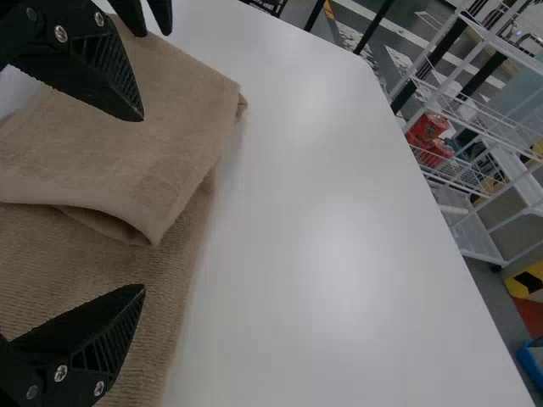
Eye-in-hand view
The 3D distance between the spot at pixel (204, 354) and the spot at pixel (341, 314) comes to 126 mm.
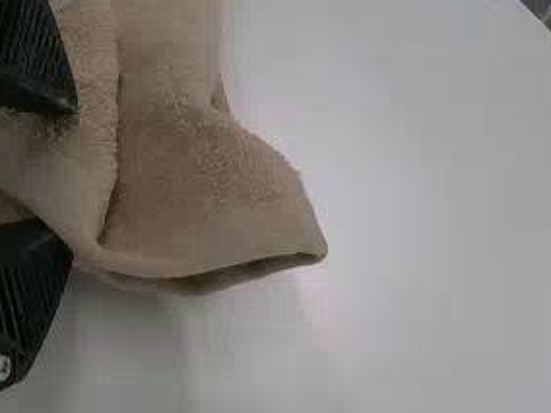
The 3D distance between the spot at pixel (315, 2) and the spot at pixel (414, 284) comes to 231 mm.
